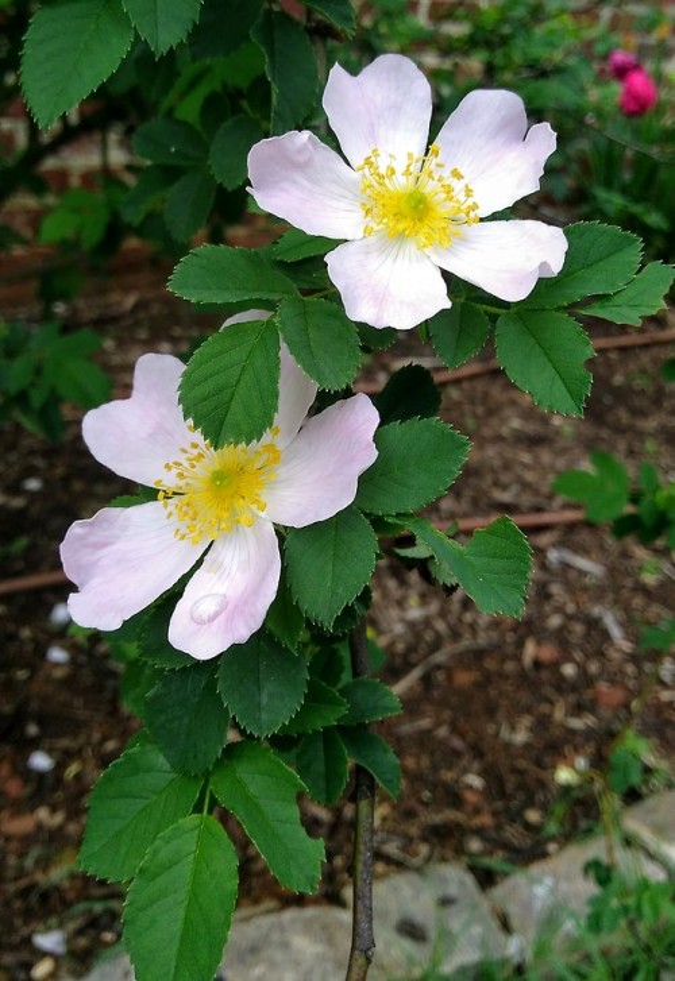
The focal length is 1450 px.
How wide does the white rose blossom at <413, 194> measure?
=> 65 mm
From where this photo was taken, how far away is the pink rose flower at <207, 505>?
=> 295 mm
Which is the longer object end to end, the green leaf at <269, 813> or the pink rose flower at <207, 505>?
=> the pink rose flower
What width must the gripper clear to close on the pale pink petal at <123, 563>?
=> 26 mm
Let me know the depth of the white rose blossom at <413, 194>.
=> 292 mm
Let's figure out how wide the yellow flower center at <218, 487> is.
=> 26 mm
